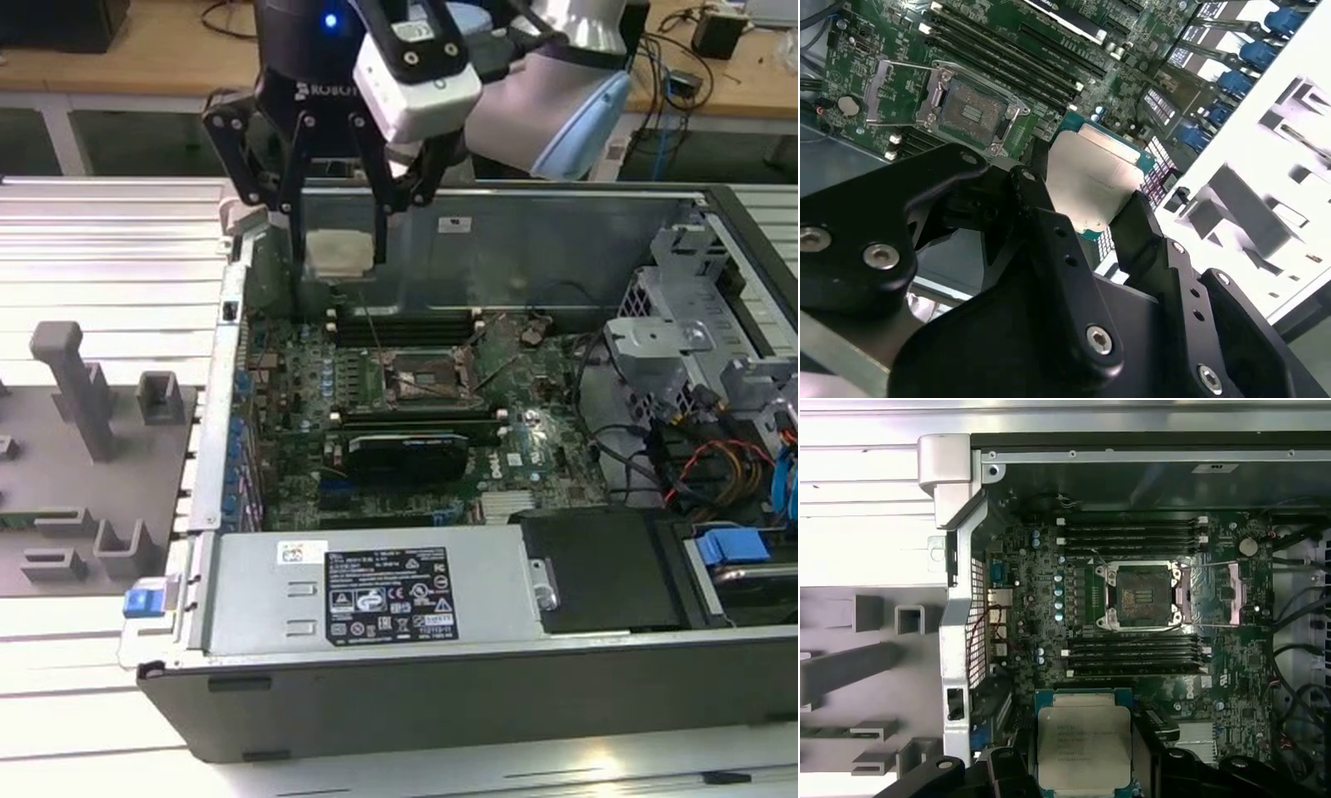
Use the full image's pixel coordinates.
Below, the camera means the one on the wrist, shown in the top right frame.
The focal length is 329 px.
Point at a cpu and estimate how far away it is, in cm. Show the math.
Location: (1091, 174)
Edges: (1048, 156), (1126, 200)
Size in the image = sqrt((1126 - 1048)^2 + (200 - 156)^2) = 90 px
True size: about 4.1 cm
Depth = focal length * true size / size in the image = 329 * 4.1 / 90 = 15.0 cm
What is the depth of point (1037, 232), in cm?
8.3
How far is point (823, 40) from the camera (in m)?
0.32
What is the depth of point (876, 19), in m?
0.30
